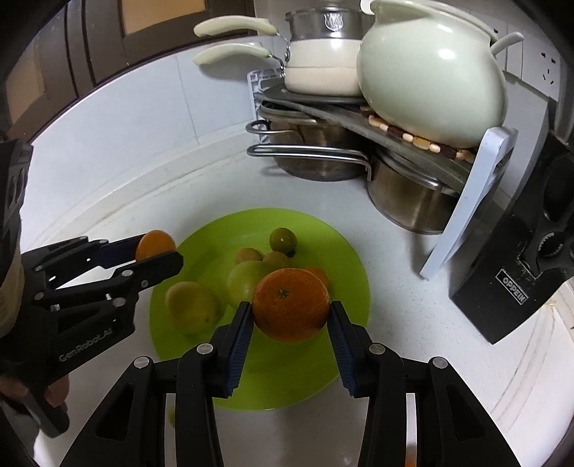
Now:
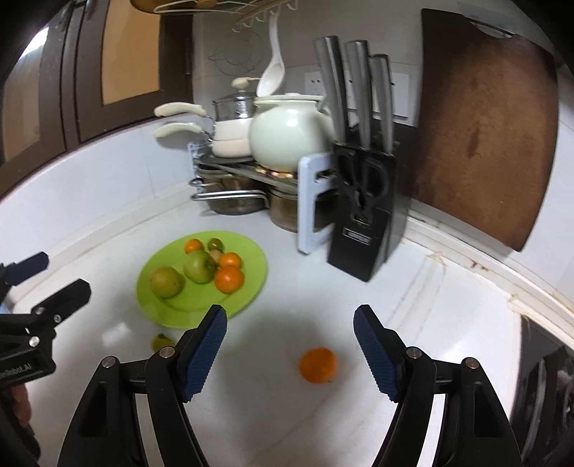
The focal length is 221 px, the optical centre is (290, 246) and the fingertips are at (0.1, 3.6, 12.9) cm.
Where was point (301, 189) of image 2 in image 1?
[474, 186]
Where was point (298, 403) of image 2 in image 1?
out of view
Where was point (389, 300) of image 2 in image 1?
[503, 372]
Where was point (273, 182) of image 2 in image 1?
[395, 146]
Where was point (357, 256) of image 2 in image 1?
[496, 308]
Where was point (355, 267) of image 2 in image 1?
[485, 320]
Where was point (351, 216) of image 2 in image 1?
[518, 255]
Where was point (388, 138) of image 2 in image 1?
out of view
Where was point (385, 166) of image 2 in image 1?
out of view
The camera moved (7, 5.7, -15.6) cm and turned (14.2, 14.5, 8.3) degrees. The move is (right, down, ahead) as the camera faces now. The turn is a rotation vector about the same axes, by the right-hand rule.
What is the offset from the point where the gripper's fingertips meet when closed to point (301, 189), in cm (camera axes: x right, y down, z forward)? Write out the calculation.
Same point in image 1: (474, 186)
Lens distortion: too large to triangulate
Depth ≈ 29.9 cm
Right of the camera ≈ 1.5 cm
Down from the camera ≈ -7.9 cm
From the fingertips = (right, down, depth) − fingertips = (1.5, -7.9, 29.9) − (0.1, 3.6, 12.9) = (1.4, -11.5, 17.0) cm
Between the fingers? no
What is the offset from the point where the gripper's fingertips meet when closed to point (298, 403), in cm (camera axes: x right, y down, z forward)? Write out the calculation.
Same point in image 1: out of view, so can't triangulate
Depth ≈ 18.6 cm
Right of the camera ≈ 0.8 cm
Down from the camera ≈ 16.1 cm
From the fingertips = (right, down, depth) − fingertips = (0.8, 16.1, 18.6) − (0.1, 3.6, 12.9) = (0.7, 12.5, 5.7) cm
Between the fingers? no
